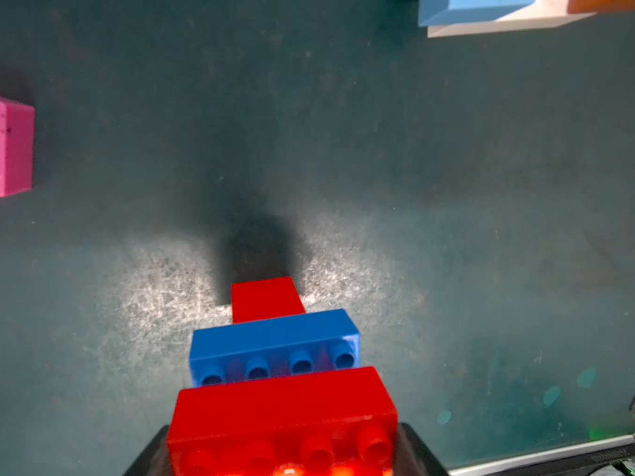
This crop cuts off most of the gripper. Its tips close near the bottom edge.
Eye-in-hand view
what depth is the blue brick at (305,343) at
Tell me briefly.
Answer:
The depth is 102 millimeters.
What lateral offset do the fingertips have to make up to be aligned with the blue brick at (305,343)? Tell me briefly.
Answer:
8 millimeters to the right or so.
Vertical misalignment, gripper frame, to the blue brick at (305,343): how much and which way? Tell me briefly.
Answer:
23 millimeters up in the wrist view.
